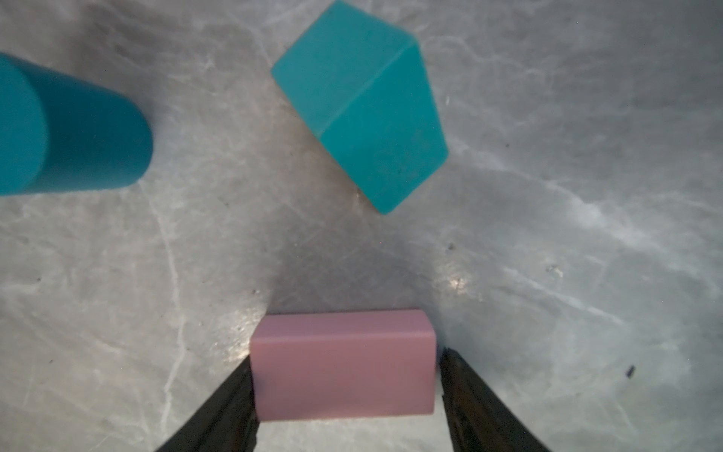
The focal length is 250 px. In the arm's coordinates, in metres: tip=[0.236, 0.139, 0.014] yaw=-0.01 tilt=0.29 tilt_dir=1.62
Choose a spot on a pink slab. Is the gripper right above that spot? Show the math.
Pink slab: pixel (342, 376)
Where the gripper would land: (350, 364)
Gap right in the picture ≈ -0.002 m
Gap up in the picture ≈ 0.006 m, after correcting for the viewing angle (in raw pixels, the point is below the landing spot)
Picture right, in the arm's axes = (cos(yaw), sin(yaw)) = (cos(-0.01), sin(-0.01)) = (1.000, -0.010)
Picture up, in the arm's axes = (-sin(yaw), cos(yaw)) = (0.010, 1.000)
Move = gap right × picture right + gap up × picture up = -0.002 × (1.000, -0.010) + 0.006 × (0.010, 1.000) = (-0.002, 0.006) m
New position = tip + move = (0.236, 0.139) + (-0.002, 0.006) = (0.234, 0.145) m
Length of the move = √((-0.002)² + 0.006²) = 0.006 m
Lined up (within 0.02 m)? 0.006 < 0.02, so yes
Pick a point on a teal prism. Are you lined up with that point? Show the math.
Teal prism: pixel (363, 106)
Where the gripper would land: (350, 364)
Gap right in the picture ≈ 0.003 m
Gap up in the picture ≈ 0.080 m
Picture right, in the arm's axes = (cos(yaw), sin(yaw)) = (cos(-0.01), sin(-0.01)) = (1.000, -0.010)
Picture up, in the arm's axes = (-sin(yaw), cos(yaw)) = (0.010, 1.000)
Move = gap right × picture right + gap up × picture up = 0.003 × (1.000, -0.010) + 0.080 × (0.010, 1.000) = (0.004, 0.080) m
New position = tip + move = (0.236, 0.139) + (0.004, 0.080) = (0.240, 0.219) m
Length of the move = √(0.004² + 0.080²) = 0.080 m
Lined up (within 0.02 m)? 0.080 ≥ 0.02, so no
